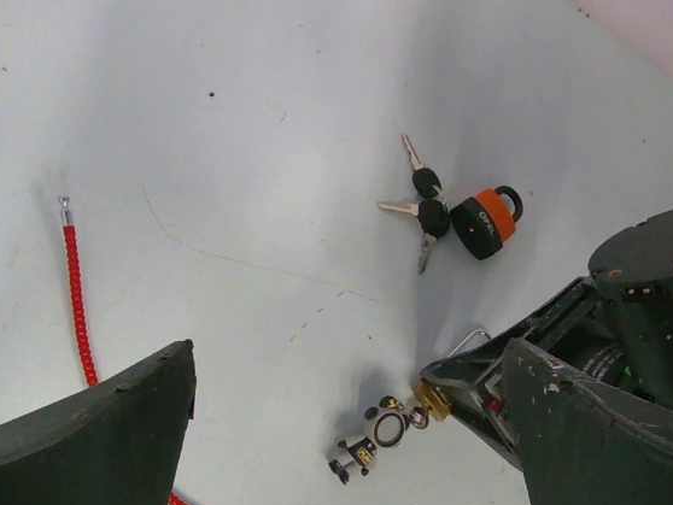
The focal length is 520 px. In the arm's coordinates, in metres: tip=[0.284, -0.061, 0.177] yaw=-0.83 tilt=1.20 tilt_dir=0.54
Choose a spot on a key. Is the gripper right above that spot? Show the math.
Key: pixel (426, 180)
Where the gripper would land: (218, 397)
Error right in the picture: about 0.142 m
Error up in the picture: about 0.164 m
Picture right, in the arm's axes = (cos(yaw), sin(yaw)) = (cos(-0.83), sin(-0.83)) = (0.675, -0.738)
Picture up, in the arm's axes = (-sin(yaw), cos(yaw)) = (0.738, 0.675)
Move = error right * picture right + error up * picture up = 0.142 * (0.675, -0.738) + 0.164 * (0.738, 0.675) = (0.217, 0.006) m
Goal = tip + move = (0.284, -0.061) + (0.217, 0.006) = (0.501, -0.055) m
Distance to move = sqrt(0.217^2 + 0.006^2) = 0.217 m
Lined up (within 0.02 m)? 0.217 >= 0.02, so no
